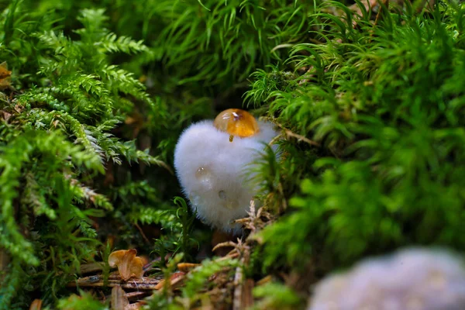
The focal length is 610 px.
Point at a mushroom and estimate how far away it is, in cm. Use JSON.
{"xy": [221, 166], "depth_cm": 10.9}
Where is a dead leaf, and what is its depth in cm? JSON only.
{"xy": [127, 263], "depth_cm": 11.0}
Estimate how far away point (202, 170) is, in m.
0.110
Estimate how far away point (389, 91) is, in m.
0.095
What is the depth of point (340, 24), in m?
0.111
